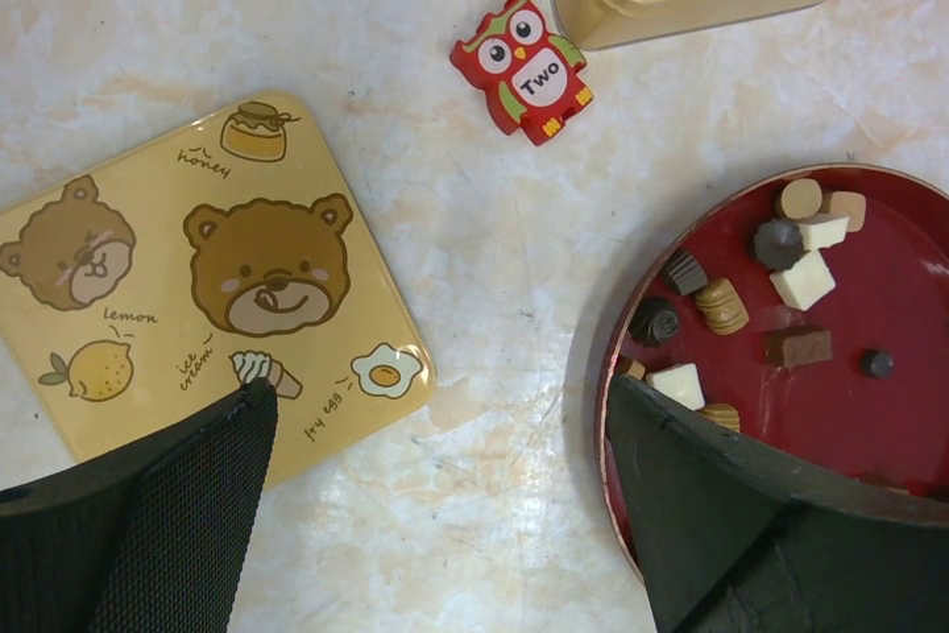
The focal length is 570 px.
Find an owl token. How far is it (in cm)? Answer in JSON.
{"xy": [519, 62], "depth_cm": 29.7}
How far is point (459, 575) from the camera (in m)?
0.333
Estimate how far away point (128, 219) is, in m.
0.276
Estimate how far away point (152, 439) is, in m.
0.100
